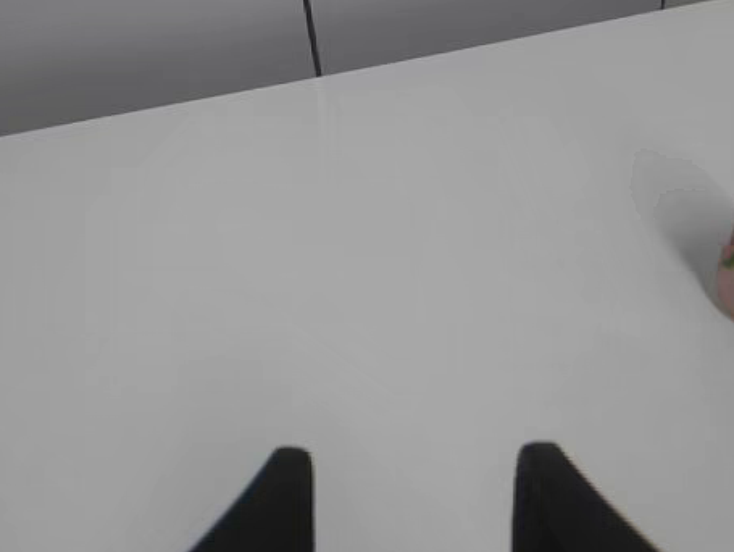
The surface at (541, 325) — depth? about 0.484 m
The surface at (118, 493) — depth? about 0.430 m
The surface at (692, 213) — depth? about 0.544 m
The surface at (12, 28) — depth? about 0.741 m
